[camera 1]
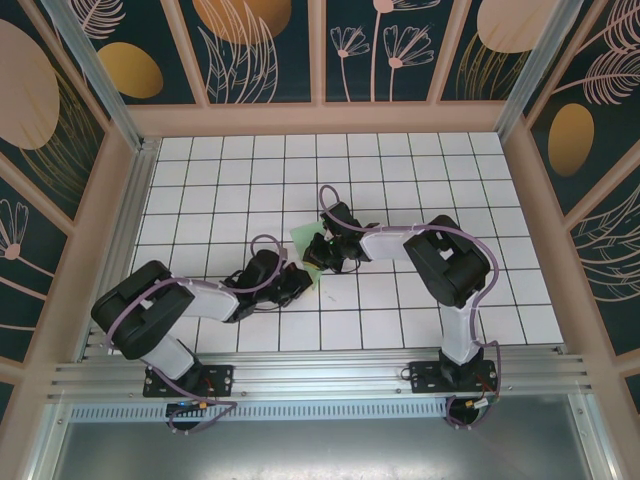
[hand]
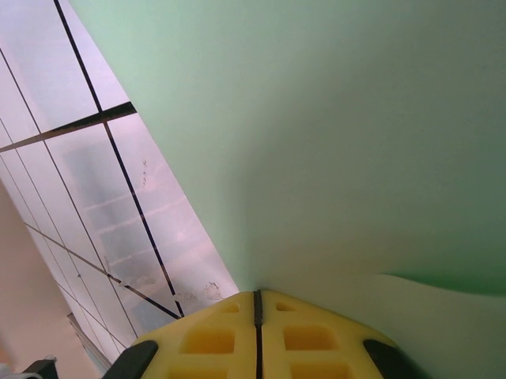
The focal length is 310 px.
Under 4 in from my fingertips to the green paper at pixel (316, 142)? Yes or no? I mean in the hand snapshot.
yes
